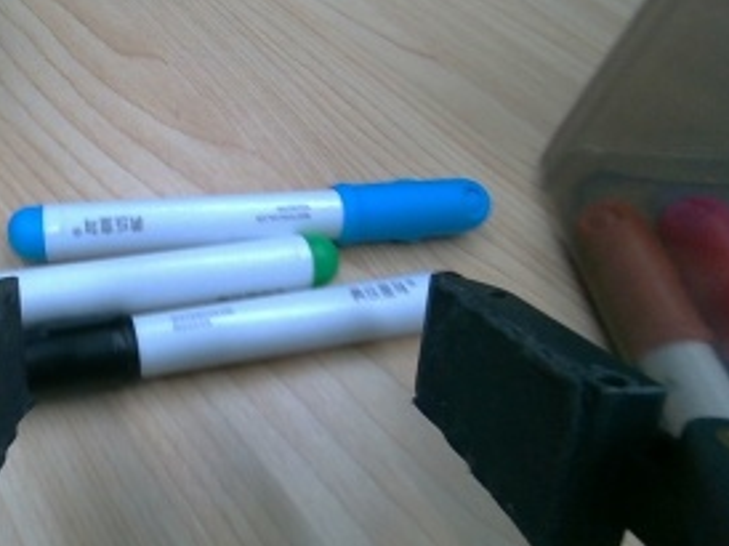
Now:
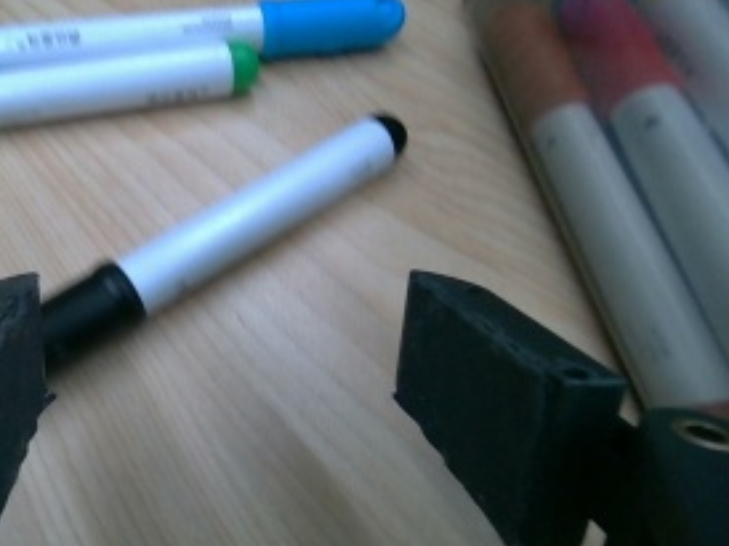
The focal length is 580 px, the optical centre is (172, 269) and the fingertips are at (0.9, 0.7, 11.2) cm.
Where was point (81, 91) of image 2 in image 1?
[144, 295]
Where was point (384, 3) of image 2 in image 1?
[470, 194]
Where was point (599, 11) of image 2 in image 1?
[710, 231]
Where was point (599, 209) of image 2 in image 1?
out of view
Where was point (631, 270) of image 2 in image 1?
out of view
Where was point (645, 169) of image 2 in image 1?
out of view
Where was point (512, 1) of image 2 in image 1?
[606, 200]
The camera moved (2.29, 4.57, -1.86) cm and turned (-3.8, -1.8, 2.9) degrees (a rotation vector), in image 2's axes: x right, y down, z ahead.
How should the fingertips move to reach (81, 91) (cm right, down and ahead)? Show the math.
Same point in image 1: (144, 295)
Lens distortion: small
Without the rotation = (144, 295) rotated by (3.8, 1.8, -2.9) degrees = (163, 257)
Parallax in y = 257 - 91 = 166 px
Pixels from centre = 257 - 269 = -12 px
Depth = (focal length × move down - pixels from centre × move ahead) / parallax = (580 × 4.57 - (-12) × (-1.86)) / 166 = (2650.6 - 22.32) / 166 = 2628.28 / 166 = 15.8 cm
Right of the camera = (x - centre x) × depth / focal length = (81 - 172) × 15.8 / 580 = -2.5 cm
Down from the camera = (y - centre y) × depth / focal length = (91 - 269) × 15.8 / 580 = -4.8 cm
From the fingertips = (right, down, depth) - fingertips = (-2.5, -4.8, 15.8) - (0.9, 0.7, 11.2) = (-3.4, -5.5, 4.6) cm
Between the fingers? no
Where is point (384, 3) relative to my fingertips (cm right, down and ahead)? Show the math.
Same point in image 1: (470, 194)
Lens distortion: small
Without the rotation = (470, 194) rotated by (3.8, 1.8, -2.9) degrees = (492, 137)
Parallax in y = 137 - 3 = 134 px
Pixels from centre = 137 - 269 = -132 px
Depth = (focal length × move down - pixels from centre × move ahead) / parallax = (580 × 4.57 - (-132) × (-1.86)) / 134 = (2650.6 - 245.52) / 134 = 2405.08 / 134 = 17.9 cm
Right of the camera = (x - centre x) × depth / focal length = (384 - 172) × 17.9 / 580 = 6.5 cm
Down from the camera = (y - centre y) × depth / focal length = (3 - 269) × 17.9 / 580 = -8.2 cm
From the fingertips = (right, down, depth) - fingertips = (6.5, -8.2, 17.9) - (0.9, 0.7, 11.2) = (5.6, -8.9, 6.7) cm
Between the fingers? no
